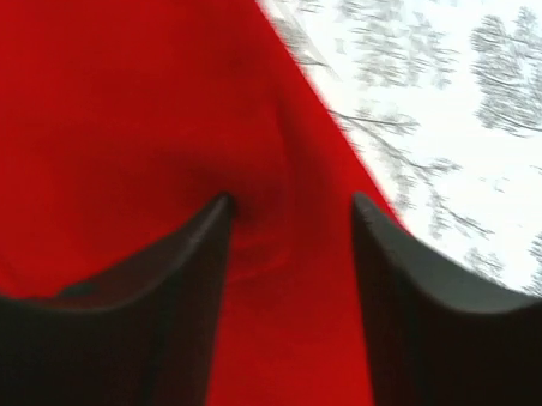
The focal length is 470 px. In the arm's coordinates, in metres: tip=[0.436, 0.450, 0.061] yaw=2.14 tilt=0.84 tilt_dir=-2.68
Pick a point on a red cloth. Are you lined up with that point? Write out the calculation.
Red cloth: pixel (106, 82)
Where the gripper would land, going straight down: (283, 192)
Offset right in the picture ≈ -0.063 m
Offset up in the picture ≈ 0.039 m
Picture right, in the arm's axes = (cos(yaw), sin(yaw)) = (cos(2.14), sin(2.14)) = (-0.539, 0.842)
Picture up, in the arm's axes = (-sin(yaw), cos(yaw)) = (-0.842, -0.539)
Move = offset right × picture right + offset up × picture up = -0.063 × (-0.539, 0.842) + 0.039 × (-0.842, -0.539) = (0.001, -0.074) m
Target = tip + move = (0.436, 0.450) + (0.001, -0.074) = (0.437, 0.376) m
Distance to move = √(0.001² + (-0.074)²) = 0.074 m
Lined up (within 0.02 m)? 0.074 ≥ 0.02, so no
